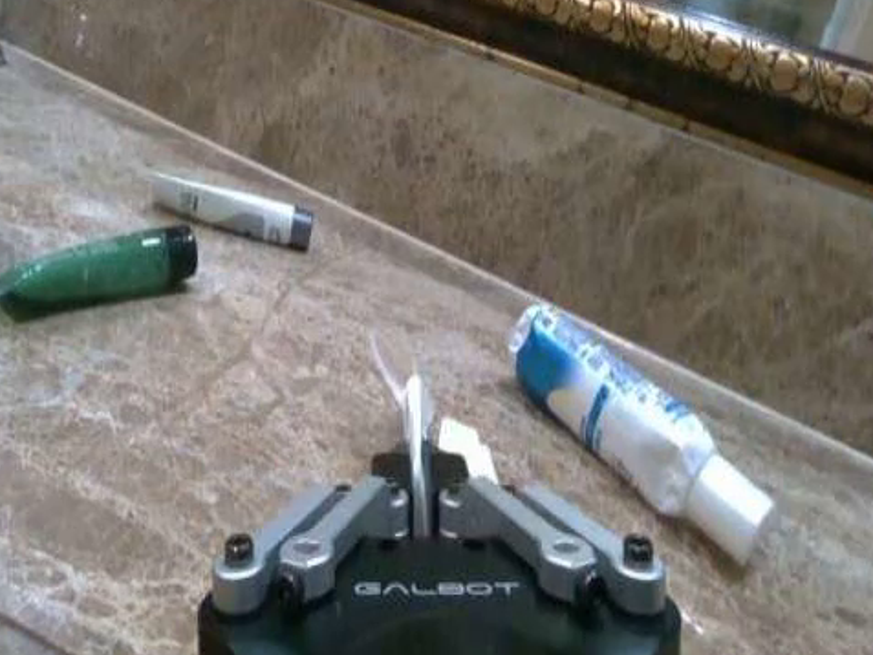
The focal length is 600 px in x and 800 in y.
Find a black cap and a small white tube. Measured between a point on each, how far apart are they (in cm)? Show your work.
Black cap: at (180, 236), depth: about 33.2 cm
Small white tube: at (247, 214), depth: about 41.9 cm
Offset in the image plane: about 2.4 cm
Depth offset = 41.9 - 33.2 = 8.7 cm
Total distance = sqrt(offset in the image plane^2 + depth offset^2) = sqrt(2.4^2 + 8.7^2) = 9.0 cm
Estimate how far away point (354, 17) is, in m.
0.499
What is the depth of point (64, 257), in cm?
29.7
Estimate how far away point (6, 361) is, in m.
0.255
